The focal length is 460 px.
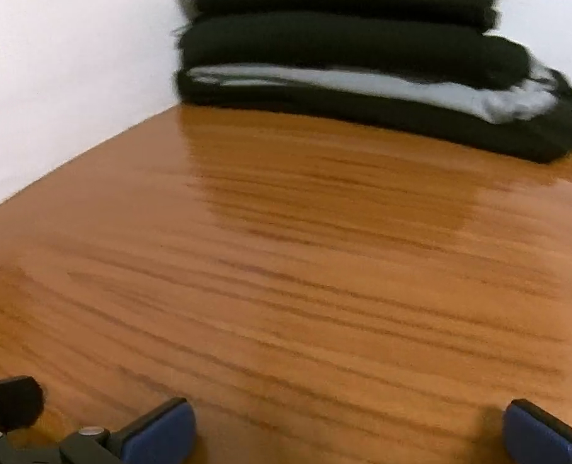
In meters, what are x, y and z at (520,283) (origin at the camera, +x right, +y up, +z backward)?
(0.114, -0.023, -0.211)

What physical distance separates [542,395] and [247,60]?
42.5cm

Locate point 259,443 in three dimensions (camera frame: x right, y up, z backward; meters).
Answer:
(-0.010, -0.069, -0.146)

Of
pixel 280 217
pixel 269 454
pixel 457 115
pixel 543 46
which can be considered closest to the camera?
pixel 269 454

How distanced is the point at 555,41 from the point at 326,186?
46.8 centimetres

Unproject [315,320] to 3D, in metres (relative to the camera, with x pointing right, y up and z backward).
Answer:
(0.012, -0.037, -0.198)

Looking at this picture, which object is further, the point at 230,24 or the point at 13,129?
the point at 230,24

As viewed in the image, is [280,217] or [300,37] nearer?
[280,217]

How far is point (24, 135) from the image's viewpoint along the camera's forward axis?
33.9cm

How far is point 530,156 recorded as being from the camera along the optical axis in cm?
36.0

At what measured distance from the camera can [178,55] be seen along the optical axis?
1.608 feet

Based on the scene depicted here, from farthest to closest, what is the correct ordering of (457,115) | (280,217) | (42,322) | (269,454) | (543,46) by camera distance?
(543,46)
(457,115)
(280,217)
(42,322)
(269,454)

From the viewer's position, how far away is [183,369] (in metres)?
0.18

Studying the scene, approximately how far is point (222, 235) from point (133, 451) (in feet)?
0.59

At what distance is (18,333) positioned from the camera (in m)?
0.20

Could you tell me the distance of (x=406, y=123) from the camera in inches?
16.33

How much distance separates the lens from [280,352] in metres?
0.18

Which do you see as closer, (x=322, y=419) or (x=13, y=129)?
(x=322, y=419)

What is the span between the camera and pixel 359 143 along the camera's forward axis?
1.254ft

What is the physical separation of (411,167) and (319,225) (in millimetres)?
109

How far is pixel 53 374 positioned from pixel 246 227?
0.444ft

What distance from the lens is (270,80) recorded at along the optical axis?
0.47 metres

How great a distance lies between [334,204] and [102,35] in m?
0.27
